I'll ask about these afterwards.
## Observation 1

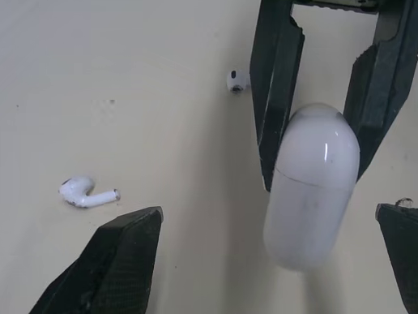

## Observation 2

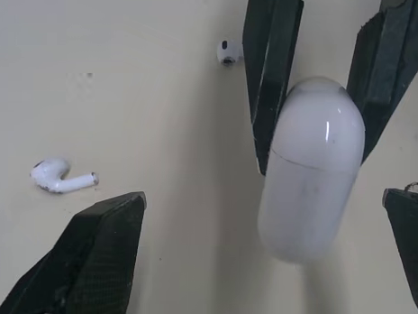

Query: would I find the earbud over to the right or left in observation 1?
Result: left
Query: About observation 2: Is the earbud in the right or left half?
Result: left
